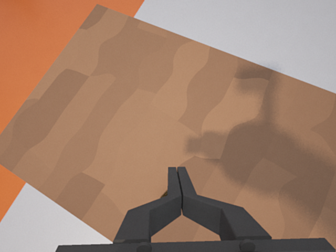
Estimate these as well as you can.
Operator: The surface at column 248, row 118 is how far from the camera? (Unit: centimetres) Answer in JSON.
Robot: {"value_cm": 24.2}
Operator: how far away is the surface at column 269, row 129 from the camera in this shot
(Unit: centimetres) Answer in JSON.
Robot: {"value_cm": 23.7}
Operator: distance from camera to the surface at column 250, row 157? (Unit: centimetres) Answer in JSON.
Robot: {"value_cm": 23.0}
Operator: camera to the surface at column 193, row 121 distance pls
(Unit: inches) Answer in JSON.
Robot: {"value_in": 9.7}
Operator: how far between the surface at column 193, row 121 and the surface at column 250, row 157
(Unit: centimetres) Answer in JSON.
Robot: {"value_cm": 7.3}
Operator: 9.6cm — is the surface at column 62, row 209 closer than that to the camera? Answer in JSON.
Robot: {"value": false}
